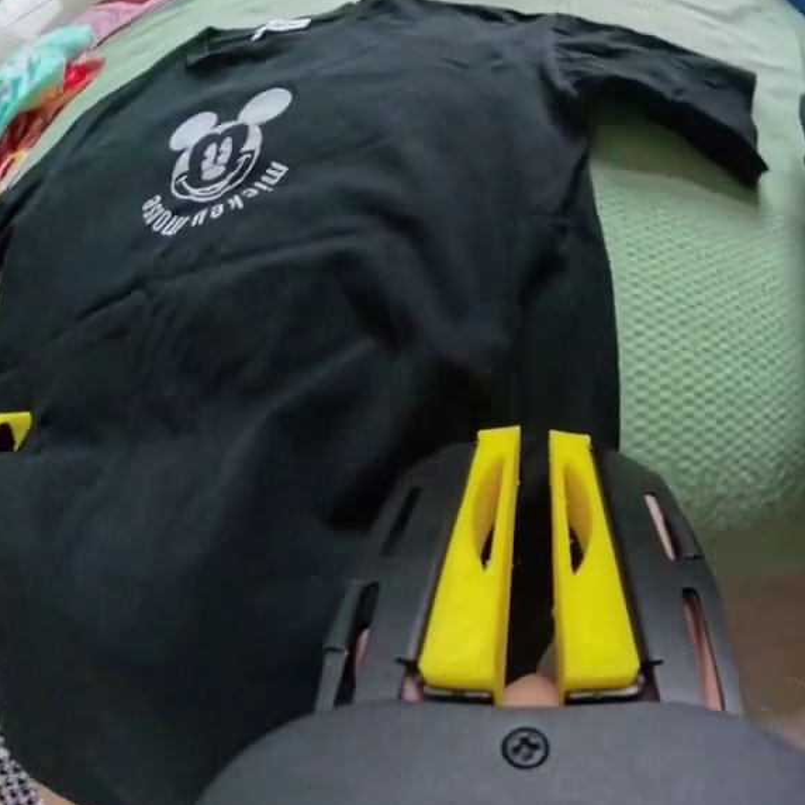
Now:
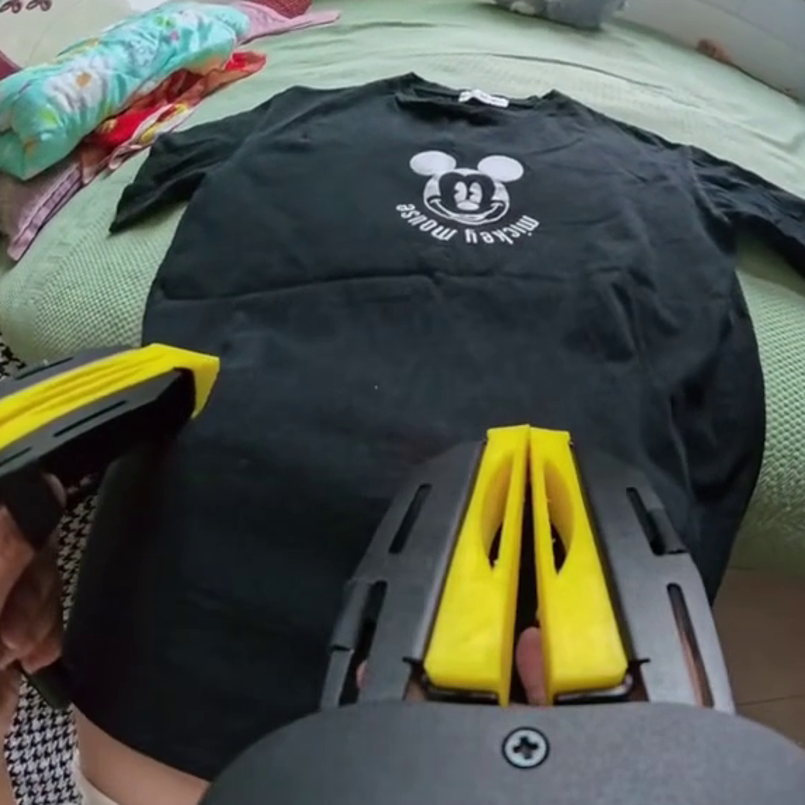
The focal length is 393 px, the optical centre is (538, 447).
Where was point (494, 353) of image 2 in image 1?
[189, 386]
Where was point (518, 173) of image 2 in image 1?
[283, 106]
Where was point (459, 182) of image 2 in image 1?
[211, 144]
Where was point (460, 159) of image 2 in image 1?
[223, 113]
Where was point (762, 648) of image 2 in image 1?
[723, 607]
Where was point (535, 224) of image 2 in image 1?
[283, 171]
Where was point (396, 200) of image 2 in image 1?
[146, 196]
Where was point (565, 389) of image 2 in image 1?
[256, 425]
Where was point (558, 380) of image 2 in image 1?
[249, 413]
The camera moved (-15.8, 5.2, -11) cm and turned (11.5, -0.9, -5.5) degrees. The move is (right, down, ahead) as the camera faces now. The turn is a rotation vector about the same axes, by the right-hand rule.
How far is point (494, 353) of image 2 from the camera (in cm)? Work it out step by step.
Match in image 1: (189, 386)
Lens distortion: too large to triangulate
Depth by eye: about 28.6 cm
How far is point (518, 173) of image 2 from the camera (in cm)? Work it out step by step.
Match in image 1: (283, 106)
Lens distortion: too large to triangulate
Depth by eye: about 37.5 cm
